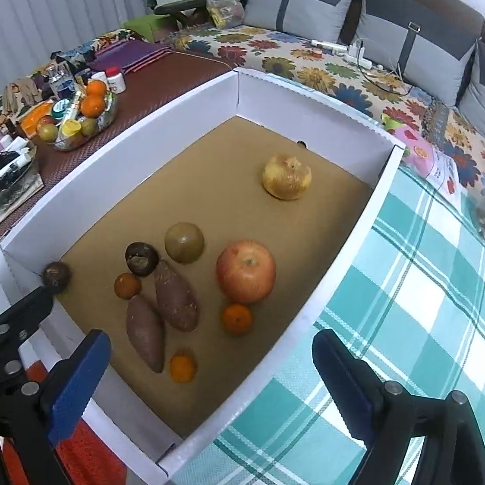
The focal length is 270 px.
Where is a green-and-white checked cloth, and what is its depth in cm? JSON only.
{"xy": [429, 303], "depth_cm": 27.7}
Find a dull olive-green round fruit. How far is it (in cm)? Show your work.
Pixel: (185, 243)
Edges: (184, 222), (184, 263)
Apparent span = 263 − 222 = 41 px
Physical span ≈ 4.9 cm
Distance from the camera = focal length × physical span / apparent span = 270 × 4.9 / 41 = 32.3 cm
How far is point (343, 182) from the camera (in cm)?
37.0
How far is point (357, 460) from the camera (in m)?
0.204
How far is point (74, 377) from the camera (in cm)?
7.6
